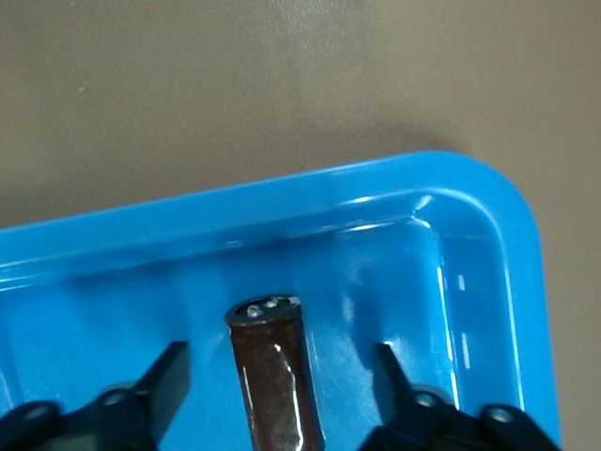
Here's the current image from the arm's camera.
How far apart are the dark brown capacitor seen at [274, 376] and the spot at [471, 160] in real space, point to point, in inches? ~4 inches.
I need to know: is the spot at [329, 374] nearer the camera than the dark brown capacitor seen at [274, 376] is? No.
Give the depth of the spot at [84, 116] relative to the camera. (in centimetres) ~15 centimetres.
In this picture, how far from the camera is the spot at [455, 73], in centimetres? ~14 centimetres.
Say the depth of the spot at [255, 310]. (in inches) ~5 inches.
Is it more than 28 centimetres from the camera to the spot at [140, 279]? No.
